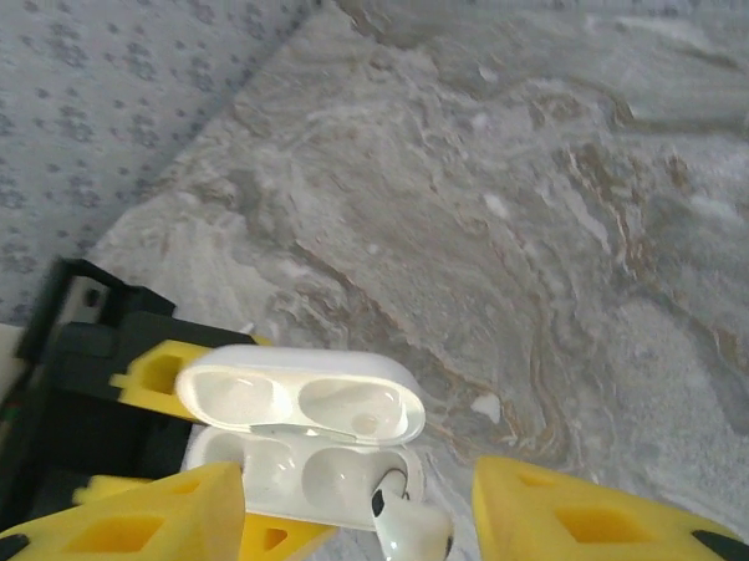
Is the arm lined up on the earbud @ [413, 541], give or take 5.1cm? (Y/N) Y
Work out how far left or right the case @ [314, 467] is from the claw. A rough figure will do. 1cm left
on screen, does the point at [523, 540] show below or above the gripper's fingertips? below
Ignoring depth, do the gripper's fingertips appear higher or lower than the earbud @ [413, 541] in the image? higher
